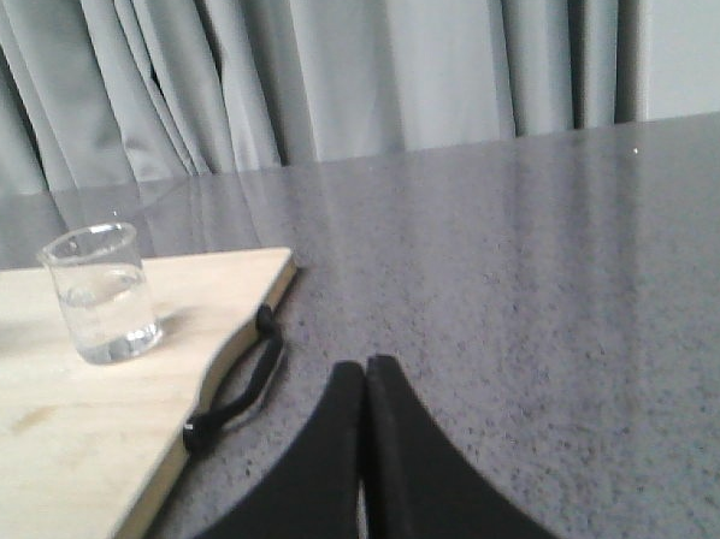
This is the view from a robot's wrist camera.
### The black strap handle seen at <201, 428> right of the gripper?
nope

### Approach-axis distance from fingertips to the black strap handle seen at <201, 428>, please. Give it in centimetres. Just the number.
11.3

